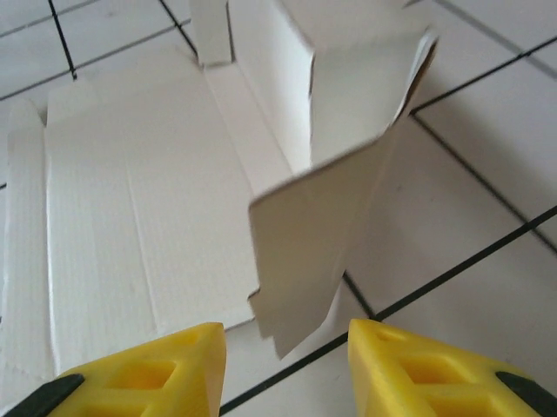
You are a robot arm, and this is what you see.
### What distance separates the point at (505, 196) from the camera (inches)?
About 7.6 in

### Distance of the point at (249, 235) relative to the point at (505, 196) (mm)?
About 148 mm

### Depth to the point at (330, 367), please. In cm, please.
About 16.2 cm

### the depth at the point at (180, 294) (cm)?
About 18.8 cm

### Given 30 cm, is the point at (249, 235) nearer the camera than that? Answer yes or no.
Yes

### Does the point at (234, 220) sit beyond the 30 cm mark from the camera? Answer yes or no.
No

